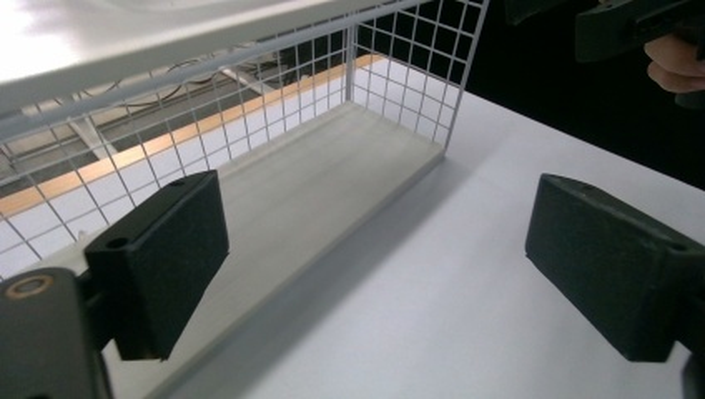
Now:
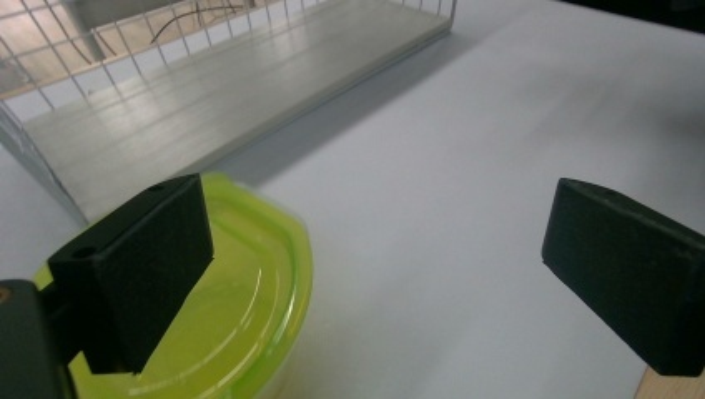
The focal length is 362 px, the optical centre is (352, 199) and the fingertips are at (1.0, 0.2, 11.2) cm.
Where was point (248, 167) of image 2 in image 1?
[259, 342]
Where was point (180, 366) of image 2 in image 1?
out of view
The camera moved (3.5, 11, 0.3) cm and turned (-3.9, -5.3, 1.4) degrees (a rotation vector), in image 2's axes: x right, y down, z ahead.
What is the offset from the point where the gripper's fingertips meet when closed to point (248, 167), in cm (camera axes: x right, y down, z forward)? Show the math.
Match in image 1: (259, 342)
Lens distortion: small
With the camera's turn undone = (259, 342) rotated by (3.9, 5.3, -1.4) degrees = (299, 314)
Parallax in y = 314 − 167 = 147 px
Pixels from centre = 314 − 199 = 115 px
Depth = (focal length × move down − pixels from centre × move ahead) / parallax = (362 × 11 − 115 × 0.3) / 147 = (3982 − 34.5) / 147 = 3947.5 / 147 = 26.9 cm
Right of the camera = (x − centre x) × depth / focal length = (248 − 352) × 26.9 / 362 = -7.7 cm
Down from the camera = (y − centre y) × depth / focal length = (167 − 199) × 26.9 / 362 = -2.4 cm
Offset = (right, down, depth) − fingertips = (-7.7, -2.4, 26.9) − (1.0, 0.2, 11.2) = (-8.7, -2.6, 15.7) cm
Would closing now pinch that exact spot? no
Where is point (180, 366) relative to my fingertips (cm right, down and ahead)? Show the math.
Match in image 1: out of view, so can't triangulate
Estimated depth ≈ 16.4 cm
Right of the camera = (x − centre x) × depth / focal length = (180 − 352) × 16.4 / 362 = -7.8 cm
Down from the camera = (y − centre y) × depth / focal length = (366 − 199) × 16.4 / 362 = 7.6 cm
Offset = (right, down, depth) − fingertips = (-7.8, 7.6, 16.4) − (1.0, 0.2, 11.2) = (-8.8, 7.4, 5.2) cm
Would closing now pinch that exact spot? no
